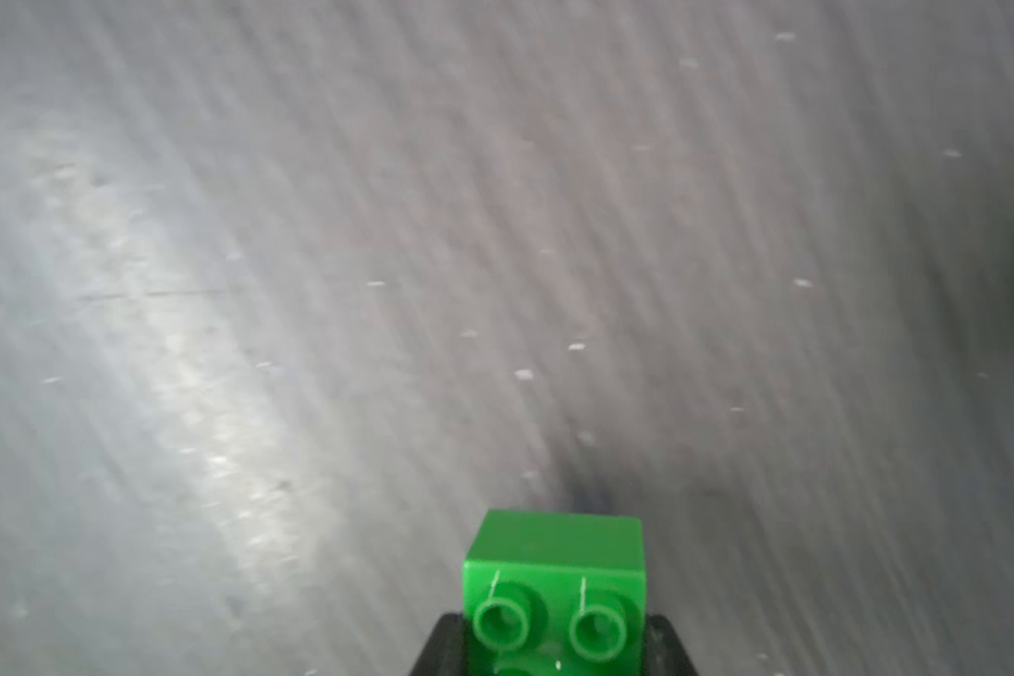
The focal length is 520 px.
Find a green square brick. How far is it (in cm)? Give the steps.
Position in the image: (555, 568)
Opposite edges: (468, 625), (642, 636)
Apparent size = sqrt((642 - 468)^2 + (636 - 625)^2) = 174 px
Real size: about 2.9 cm
Distance from the camera = focal length * real size / apparent size = 520 * 2.9 / 174 = 8.7 cm
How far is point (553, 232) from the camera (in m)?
0.120
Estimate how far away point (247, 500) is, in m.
0.123
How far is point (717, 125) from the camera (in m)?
0.119
